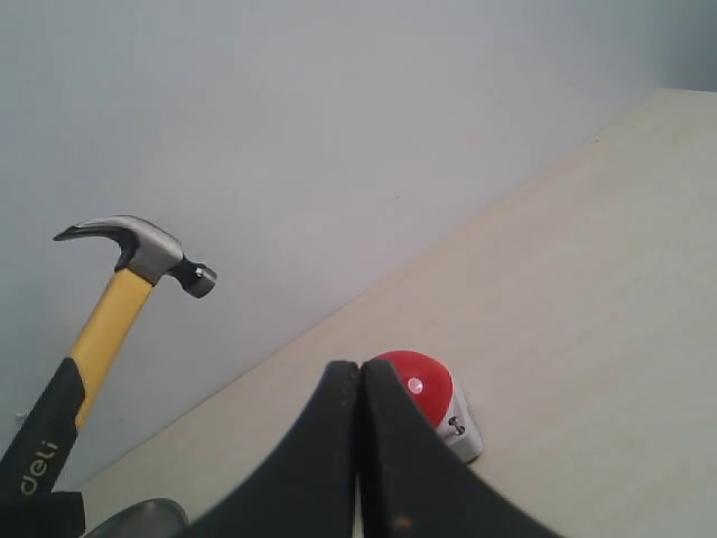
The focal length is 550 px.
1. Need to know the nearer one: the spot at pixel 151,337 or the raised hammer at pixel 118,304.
raised hammer at pixel 118,304
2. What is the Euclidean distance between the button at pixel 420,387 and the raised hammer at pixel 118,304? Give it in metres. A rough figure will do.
0.21
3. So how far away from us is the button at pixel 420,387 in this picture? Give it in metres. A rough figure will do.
0.38
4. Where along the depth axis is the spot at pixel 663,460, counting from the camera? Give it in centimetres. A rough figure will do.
30
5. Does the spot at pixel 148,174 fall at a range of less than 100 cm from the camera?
Yes
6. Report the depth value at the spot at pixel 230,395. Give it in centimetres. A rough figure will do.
66
